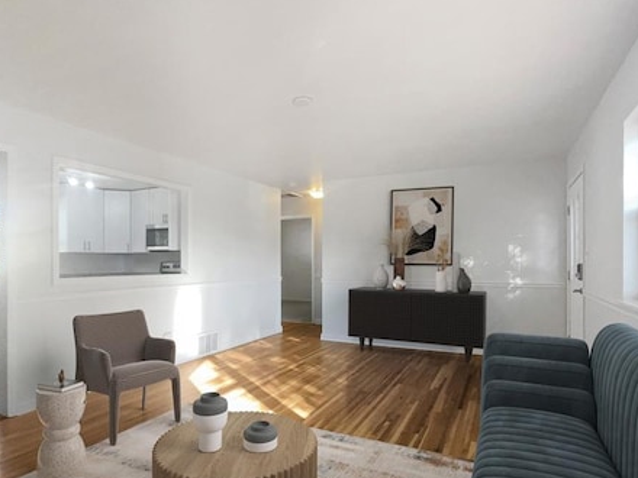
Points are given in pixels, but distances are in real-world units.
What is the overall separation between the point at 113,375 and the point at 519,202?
4.83 m

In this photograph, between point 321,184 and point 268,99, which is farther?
point 321,184

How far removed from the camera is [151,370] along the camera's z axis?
9.19ft

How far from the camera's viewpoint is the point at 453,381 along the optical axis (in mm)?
3864

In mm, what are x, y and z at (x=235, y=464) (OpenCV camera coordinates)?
(-350, 953, 1573)

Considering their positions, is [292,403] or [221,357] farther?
[221,357]

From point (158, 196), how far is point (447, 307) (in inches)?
163

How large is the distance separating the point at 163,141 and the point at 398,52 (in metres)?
2.75

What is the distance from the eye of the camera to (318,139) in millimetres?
4051

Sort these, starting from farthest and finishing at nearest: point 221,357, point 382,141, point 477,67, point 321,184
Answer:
point 321,184
point 221,357
point 382,141
point 477,67

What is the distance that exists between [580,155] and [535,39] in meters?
2.13

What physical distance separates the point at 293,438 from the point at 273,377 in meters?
2.29

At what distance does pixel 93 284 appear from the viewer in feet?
12.5

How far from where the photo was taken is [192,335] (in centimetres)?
484

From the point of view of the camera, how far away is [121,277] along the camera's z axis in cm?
416

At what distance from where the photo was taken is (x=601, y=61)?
2.43 metres

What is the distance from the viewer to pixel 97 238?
5828 millimetres

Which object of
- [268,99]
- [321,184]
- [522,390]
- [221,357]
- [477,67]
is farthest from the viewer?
[321,184]

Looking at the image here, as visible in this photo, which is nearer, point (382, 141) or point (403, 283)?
point (382, 141)

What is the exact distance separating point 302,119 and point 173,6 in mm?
1586

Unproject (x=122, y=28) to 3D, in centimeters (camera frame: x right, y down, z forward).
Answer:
(-103, -110, 217)

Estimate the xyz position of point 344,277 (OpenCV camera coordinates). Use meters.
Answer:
(0.40, 0.62, 5.97)

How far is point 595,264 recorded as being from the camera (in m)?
3.11
